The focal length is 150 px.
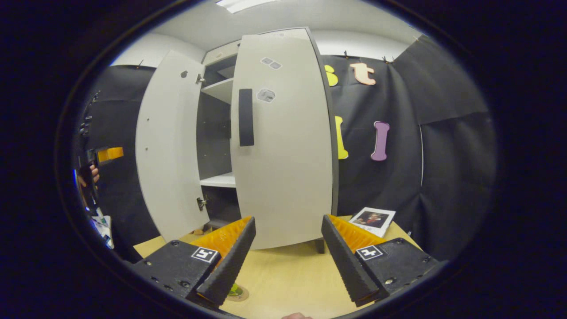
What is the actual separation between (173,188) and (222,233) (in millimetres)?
395

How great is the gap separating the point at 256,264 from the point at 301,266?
172 millimetres

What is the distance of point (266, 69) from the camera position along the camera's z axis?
292 mm

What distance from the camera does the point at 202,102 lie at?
471 mm

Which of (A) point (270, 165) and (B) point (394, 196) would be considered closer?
(A) point (270, 165)

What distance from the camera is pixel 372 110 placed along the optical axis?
2.409 feet

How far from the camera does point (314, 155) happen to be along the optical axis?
34.4cm

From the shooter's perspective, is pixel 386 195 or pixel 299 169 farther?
pixel 386 195

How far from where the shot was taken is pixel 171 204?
1.094 ft

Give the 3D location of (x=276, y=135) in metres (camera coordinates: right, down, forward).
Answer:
(-0.017, -0.070, 0.318)

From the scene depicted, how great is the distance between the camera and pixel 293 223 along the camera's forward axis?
1.137 feet

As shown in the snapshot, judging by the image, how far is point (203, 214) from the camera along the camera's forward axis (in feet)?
1.578

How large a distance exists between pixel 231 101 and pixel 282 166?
21.87 inches

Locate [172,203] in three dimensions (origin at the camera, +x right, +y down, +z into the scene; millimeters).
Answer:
(-365, 151, 338)

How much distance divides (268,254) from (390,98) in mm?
1273

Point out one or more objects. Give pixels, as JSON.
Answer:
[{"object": "round coaster", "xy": [242, 293]}]

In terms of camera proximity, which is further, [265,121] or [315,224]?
[315,224]

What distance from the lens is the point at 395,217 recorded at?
2.406ft
